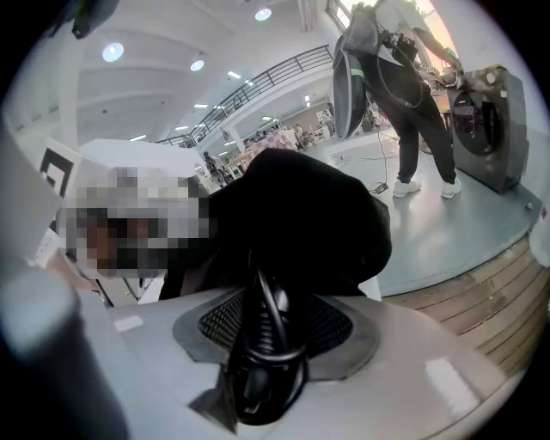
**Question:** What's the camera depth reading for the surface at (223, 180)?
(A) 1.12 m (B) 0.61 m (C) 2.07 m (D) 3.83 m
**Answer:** D

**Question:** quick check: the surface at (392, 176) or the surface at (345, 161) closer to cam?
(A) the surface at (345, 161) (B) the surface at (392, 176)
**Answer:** B

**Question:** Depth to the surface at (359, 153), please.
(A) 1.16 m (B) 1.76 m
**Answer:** B

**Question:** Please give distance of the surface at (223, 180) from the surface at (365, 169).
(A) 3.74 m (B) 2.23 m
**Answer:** A

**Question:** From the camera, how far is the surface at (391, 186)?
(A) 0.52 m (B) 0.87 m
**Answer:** B

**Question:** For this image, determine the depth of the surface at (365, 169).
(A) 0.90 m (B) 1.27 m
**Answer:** B

